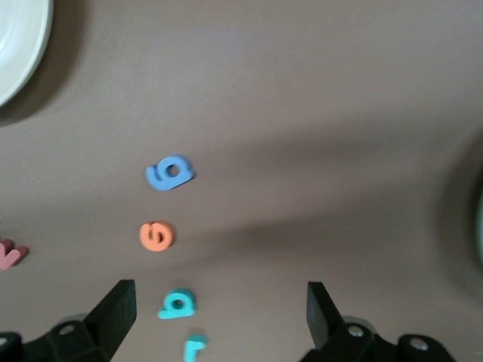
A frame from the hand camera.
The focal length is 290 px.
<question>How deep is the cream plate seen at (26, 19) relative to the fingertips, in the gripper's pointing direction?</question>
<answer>0.061 meters</answer>
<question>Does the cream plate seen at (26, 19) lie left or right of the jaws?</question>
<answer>Left</answer>
